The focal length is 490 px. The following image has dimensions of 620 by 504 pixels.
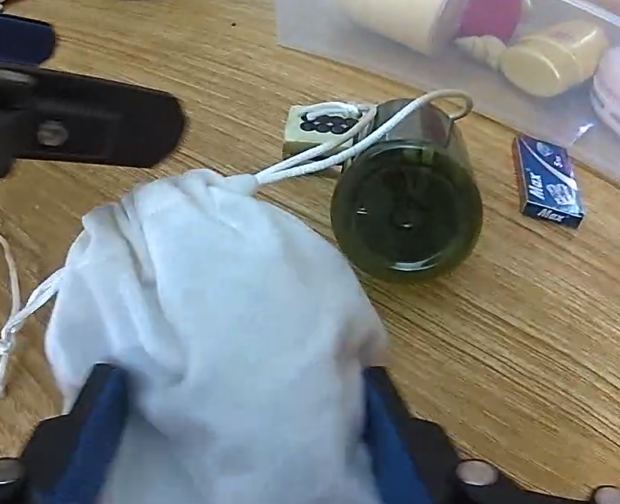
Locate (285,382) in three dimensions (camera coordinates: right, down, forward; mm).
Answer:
(-4, 24, 88)

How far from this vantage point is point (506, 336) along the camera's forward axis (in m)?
0.147

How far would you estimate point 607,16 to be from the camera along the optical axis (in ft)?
0.494

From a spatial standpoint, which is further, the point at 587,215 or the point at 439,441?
the point at 587,215

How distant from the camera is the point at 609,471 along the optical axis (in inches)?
4.63

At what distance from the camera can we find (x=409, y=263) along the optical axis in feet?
0.433

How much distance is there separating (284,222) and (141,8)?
273 mm

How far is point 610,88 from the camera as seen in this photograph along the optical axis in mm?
171

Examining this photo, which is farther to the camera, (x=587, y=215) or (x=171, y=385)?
(x=587, y=215)

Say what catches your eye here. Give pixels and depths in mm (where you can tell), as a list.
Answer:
- mahjong-tile block (324,128)
- white drawstring pouch (221,381): 86 mm
- small blue staple box (548,184): 185 mm
- dark green bottle (406,207): 126 mm

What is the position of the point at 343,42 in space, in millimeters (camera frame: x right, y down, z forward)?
(20, -107, 234)

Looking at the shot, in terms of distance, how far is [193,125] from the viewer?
205mm

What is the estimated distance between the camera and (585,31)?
0.161 m

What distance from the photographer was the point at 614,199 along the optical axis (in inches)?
7.68

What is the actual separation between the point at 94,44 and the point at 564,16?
25.7cm

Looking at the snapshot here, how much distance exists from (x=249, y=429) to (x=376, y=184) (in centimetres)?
6.9

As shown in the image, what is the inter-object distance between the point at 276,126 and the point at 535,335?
0.443 feet

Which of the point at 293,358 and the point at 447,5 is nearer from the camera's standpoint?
the point at 293,358
